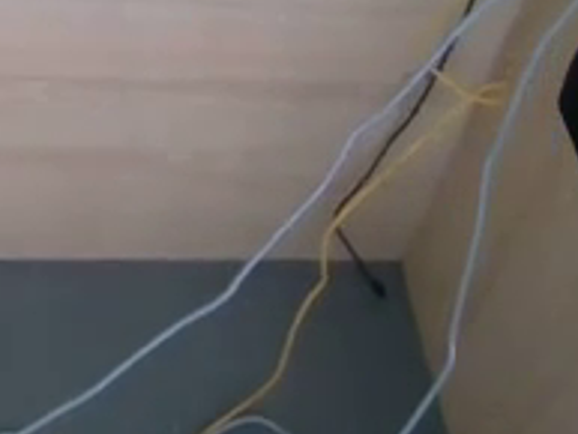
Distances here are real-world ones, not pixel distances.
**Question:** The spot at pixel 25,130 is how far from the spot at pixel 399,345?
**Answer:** around 0.527 m

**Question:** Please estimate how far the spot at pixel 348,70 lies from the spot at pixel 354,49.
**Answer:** around 0.030 m

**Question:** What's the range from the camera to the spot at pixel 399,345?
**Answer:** around 1.281 m

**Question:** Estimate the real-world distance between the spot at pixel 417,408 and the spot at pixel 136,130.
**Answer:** around 0.466 m

